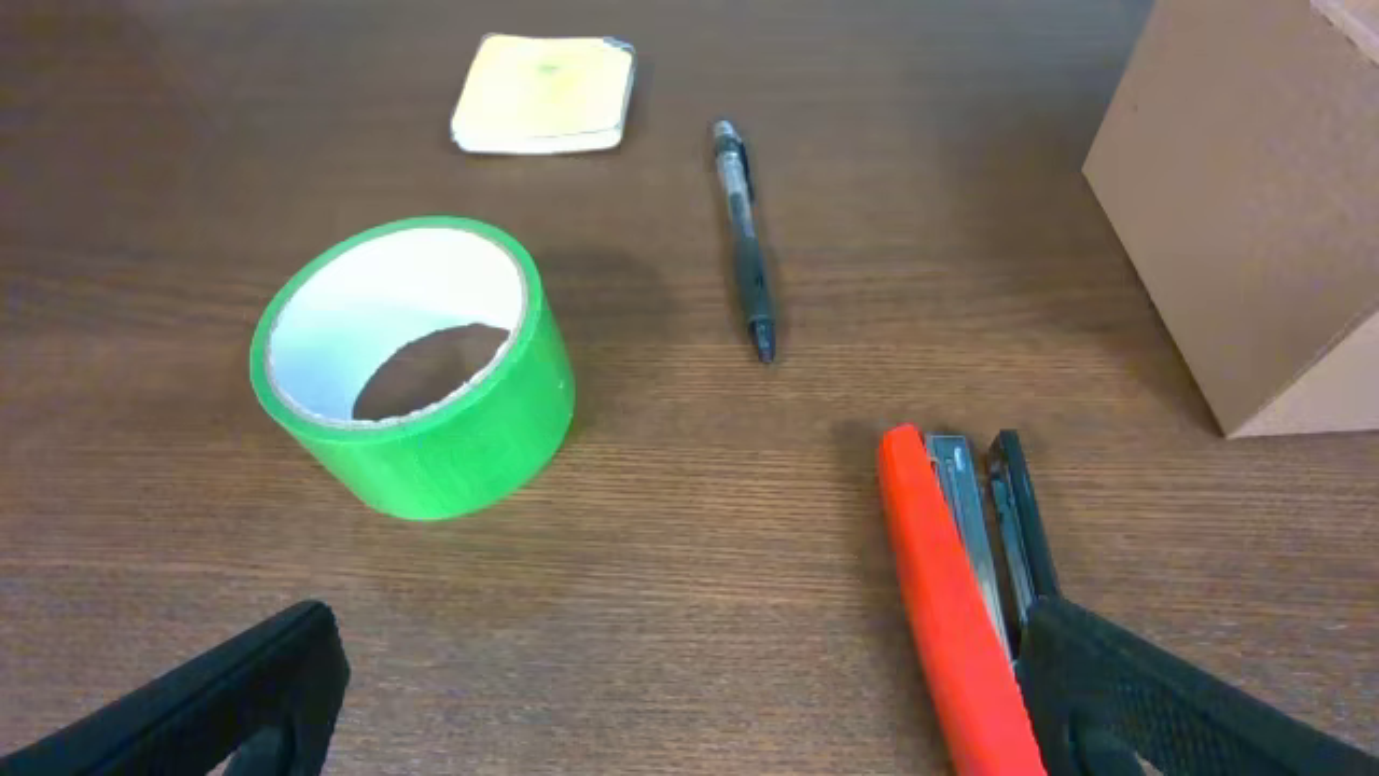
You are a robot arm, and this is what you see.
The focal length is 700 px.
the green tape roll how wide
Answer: About 10 centimetres.
